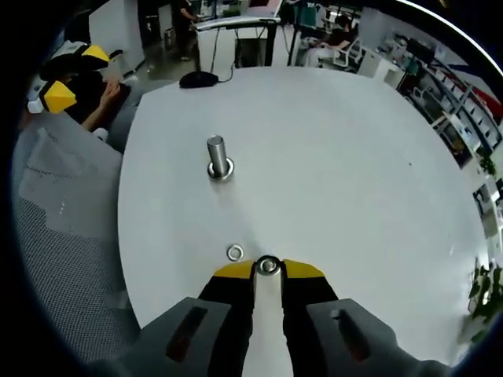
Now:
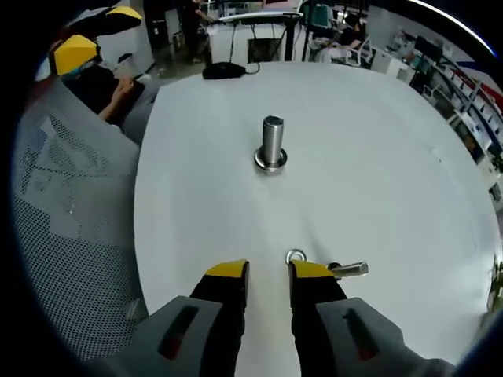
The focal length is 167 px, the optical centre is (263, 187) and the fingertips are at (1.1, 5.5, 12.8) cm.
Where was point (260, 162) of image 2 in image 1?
[212, 172]
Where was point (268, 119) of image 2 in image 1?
[210, 140]
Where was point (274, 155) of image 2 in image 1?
[221, 167]
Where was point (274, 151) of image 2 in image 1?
[221, 164]
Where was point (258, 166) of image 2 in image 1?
[210, 175]
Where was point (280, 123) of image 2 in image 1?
[220, 142]
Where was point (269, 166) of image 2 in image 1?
[218, 176]
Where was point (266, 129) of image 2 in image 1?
[210, 149]
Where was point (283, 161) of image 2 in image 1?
[230, 170]
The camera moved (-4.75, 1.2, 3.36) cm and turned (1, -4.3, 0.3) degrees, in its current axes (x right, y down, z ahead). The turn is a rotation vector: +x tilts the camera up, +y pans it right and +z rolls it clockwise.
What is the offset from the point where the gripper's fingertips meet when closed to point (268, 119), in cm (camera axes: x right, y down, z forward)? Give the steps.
In image 1: (210, 140)
Lens distortion: small
Corrected for the turn = (210, 140) rotated by (-1, 4.3, -0.3) degrees = (223, 144)
Shift in x = 223 - 268 = -45 px
Pixels from centre = 223 - 263 = -40 px
Depth = (focal length * move right - pixels from centre * move ahead) / shift = (167 * (-4.75) - (-40) * 3.36) / (-45) = (-793.25 - (-134.4)) / (-45) = -658.85 / (-45) = 14.6 cm
Right of the camera ~ 0.5 cm
Down from the camera ~ -6.3 cm
From the fingertips = (right, down, depth) - fingertips = (0.5, -6.3, 14.6) - (1.1, 5.5, 12.8) = (-0.6, -11.8, 1.8) cm
Between the fingers? no
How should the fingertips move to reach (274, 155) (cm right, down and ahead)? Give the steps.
In image 1: (221, 167)
Lens distortion: small
Corrected for the turn = (221, 167) rotated by (-1, 4.3, -0.3) degrees = (234, 170)
Shift in x = 234 - 274 = -40 px
Pixels from centre = 234 - 263 = -29 px
Depth = (focal length * move right - pixels from centre * move ahead) / shift = (167 * (-4.75) - (-29) * 3.36) / (-40) = (-793.25 - (-97.44)) / (-40) = -695.81 / (-40) = 17.4 cm
Right of the camera = (x - centre x) * depth / focal length = (274 - 263) * 17.4 / 167 = 1.1 cm
Down from the camera = (y - centre y) * depth / focal length = (155 - 187) * 17.4 / 167 = -3.3 cm
From the fingertips = (right, down, depth) - fingertips = (1.1, -3.3, 17.4) - (1.1, 5.5, 12.8) = (0.0, -8.8, 4.6) cm
Between the fingers? no
